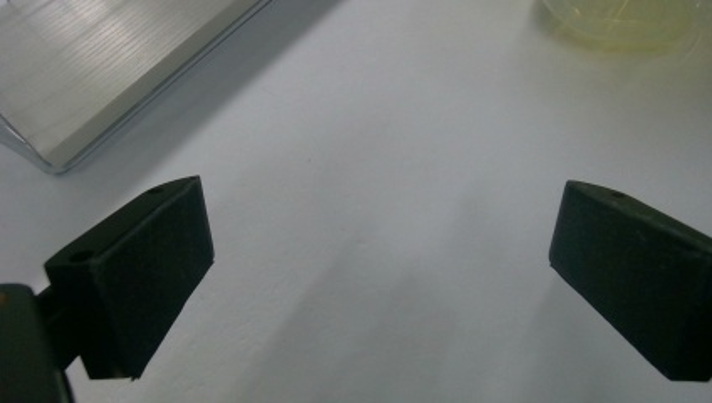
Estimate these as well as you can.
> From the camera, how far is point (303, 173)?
16.2 centimeters.
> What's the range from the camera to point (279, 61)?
19.9 centimeters.
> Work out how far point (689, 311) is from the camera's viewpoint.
6.4 centimeters.
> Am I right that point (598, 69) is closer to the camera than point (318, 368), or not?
No.
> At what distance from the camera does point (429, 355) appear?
12.2 centimeters.
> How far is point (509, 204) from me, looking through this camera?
14.3 centimeters.
